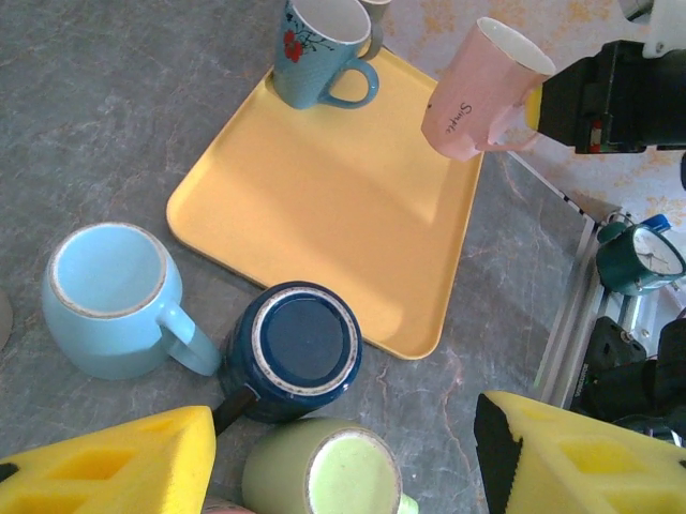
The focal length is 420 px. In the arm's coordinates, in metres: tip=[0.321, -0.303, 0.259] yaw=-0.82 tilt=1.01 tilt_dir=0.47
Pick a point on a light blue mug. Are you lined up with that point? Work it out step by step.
Light blue mug: pixel (115, 316)
Going straight down, the gripper lands at: (207, 462)
Error right in the picture ≈ -0.067 m
Error up in the picture ≈ 0.061 m
Picture right, in the arm's axes = (cos(yaw), sin(yaw)) = (cos(-0.82), sin(-0.82)) = (0.682, -0.731)
Picture up, in the arm's axes = (-sin(yaw), cos(yaw)) = (0.731, 0.682)
Move = error right * picture right + error up * picture up = -0.067 * (0.682, -0.731) + 0.061 * (0.731, 0.682) = (-0.001, 0.091) m
Target = tip + move = (0.321, -0.303) + (-0.001, 0.091) = (0.320, -0.212) m
Length of the move = sqrt((-0.001)^2 + 0.091^2) = 0.091 m
Lined up (within 0.02 m)? 0.091 >= 0.02, so no
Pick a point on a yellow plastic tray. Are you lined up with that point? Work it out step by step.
Yellow plastic tray: pixel (337, 198)
Going straight down, the gripper lands at: (207, 462)
Error right in the picture ≈ 0.093 m
Error up in the picture ≈ 0.244 m
Picture right, in the arm's axes = (cos(yaw), sin(yaw)) = (cos(-0.82), sin(-0.82)) = (0.682, -0.731)
Picture up, in the arm's axes = (-sin(yaw), cos(yaw)) = (0.731, 0.682)
Move = error right * picture right + error up * picture up = 0.093 * (0.682, -0.731) + 0.244 * (0.731, 0.682) = (0.242, 0.098) m
Target = tip + move = (0.321, -0.303) + (0.242, 0.098) = (0.563, -0.205) m
Length of the move = sqrt(0.242^2 + 0.098^2) = 0.261 m
Lined up (within 0.02 m)? 0.261 >= 0.02, so no
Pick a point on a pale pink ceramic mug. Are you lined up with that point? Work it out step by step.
Pale pink ceramic mug: pixel (496, 66)
Going straight down, the gripper lands at: (207, 462)
Error right in the picture ≈ 0.168 m
Error up in the picture ≈ 0.287 m
Picture right, in the arm's axes = (cos(yaw), sin(yaw)) = (cos(-0.82), sin(-0.82)) = (0.682, -0.731)
Picture up, in the arm's axes = (-sin(yaw), cos(yaw)) = (0.731, 0.682)
Move = error right * picture right + error up * picture up = 0.168 * (0.682, -0.731) + 0.287 * (0.731, 0.682) = (0.324, 0.073) m
Target = tip + move = (0.321, -0.303) + (0.324, 0.073) = (0.645, -0.230) m
Length of the move = sqrt(0.324^2 + 0.073^2) = 0.332 m
Lined up (within 0.02 m)? 0.332 >= 0.02, so no
